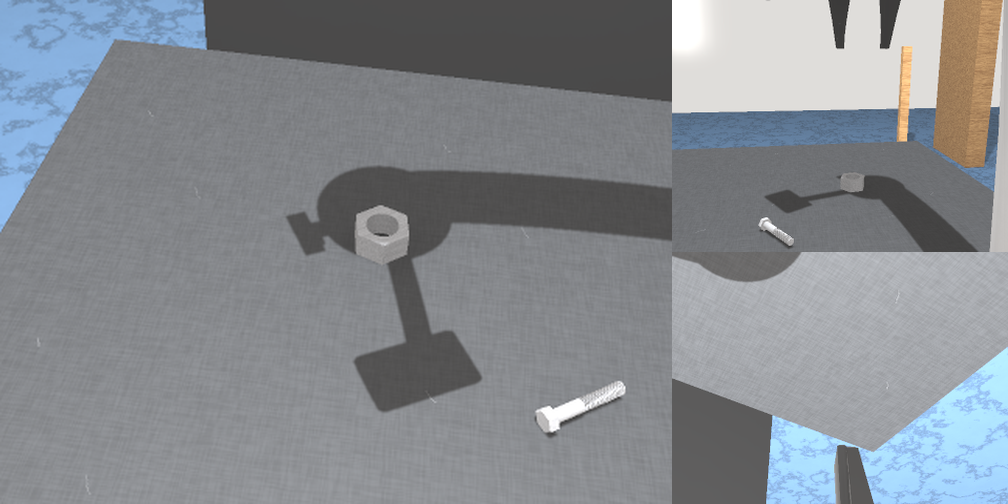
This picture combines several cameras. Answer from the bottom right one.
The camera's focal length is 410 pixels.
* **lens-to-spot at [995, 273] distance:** 30.9 centimetres
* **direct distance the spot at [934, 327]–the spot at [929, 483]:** 164.4 centimetres
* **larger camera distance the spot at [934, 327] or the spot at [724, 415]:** the spot at [724, 415]
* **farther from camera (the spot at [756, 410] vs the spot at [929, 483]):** the spot at [929, 483]
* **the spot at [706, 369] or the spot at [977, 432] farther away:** the spot at [977, 432]
